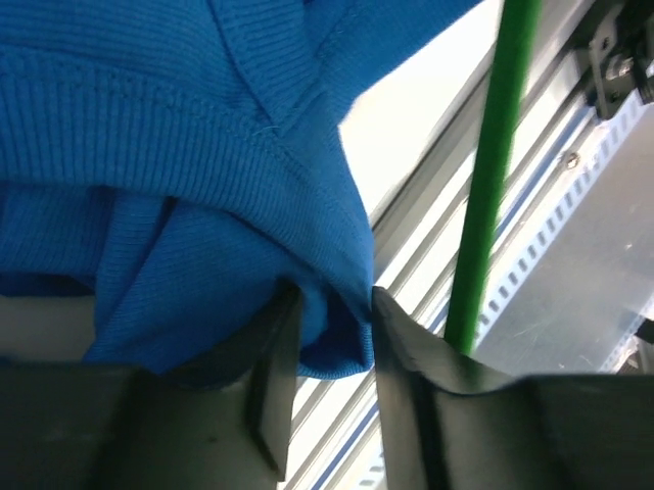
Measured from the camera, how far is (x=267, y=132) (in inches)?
4.25

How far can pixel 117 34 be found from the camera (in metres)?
0.080

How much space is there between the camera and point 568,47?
202 millimetres

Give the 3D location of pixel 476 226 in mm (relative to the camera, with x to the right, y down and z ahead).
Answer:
(35, -5, 97)

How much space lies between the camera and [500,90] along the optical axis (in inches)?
3.66

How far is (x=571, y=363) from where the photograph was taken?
0.421m

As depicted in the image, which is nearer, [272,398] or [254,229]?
[272,398]

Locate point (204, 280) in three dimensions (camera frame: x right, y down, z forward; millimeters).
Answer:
(-36, 10, 113)

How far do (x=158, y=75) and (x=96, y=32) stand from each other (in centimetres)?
1.3

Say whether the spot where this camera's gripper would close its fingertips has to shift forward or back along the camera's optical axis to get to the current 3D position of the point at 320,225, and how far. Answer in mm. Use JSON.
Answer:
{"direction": "back", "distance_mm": 27}

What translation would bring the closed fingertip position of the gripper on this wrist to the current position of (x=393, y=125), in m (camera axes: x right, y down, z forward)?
(0.023, -0.066, 0.006)

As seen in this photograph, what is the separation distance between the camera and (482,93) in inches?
7.04

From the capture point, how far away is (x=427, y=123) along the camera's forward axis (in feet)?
0.542

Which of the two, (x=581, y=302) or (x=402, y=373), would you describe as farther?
(x=581, y=302)

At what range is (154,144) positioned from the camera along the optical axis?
89mm

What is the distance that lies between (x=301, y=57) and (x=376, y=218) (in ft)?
0.255

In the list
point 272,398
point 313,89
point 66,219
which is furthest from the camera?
point 313,89

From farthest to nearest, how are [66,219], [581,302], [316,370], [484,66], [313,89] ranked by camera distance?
[581,302] → [484,66] → [316,370] → [313,89] → [66,219]

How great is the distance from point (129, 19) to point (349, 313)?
0.107m

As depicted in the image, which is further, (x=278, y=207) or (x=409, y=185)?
(x=409, y=185)

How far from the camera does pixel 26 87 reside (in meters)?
0.074

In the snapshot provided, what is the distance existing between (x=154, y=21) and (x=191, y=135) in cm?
2.4

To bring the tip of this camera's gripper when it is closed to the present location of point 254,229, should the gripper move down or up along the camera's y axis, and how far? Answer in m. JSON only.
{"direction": "up", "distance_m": 0.024}

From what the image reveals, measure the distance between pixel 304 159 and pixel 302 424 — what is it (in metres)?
0.143

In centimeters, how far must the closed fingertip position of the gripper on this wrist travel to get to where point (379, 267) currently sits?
4.3

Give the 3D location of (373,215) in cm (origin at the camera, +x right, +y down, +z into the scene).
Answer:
(1.7, -1.3, 16.9)

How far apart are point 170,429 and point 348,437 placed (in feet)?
0.703
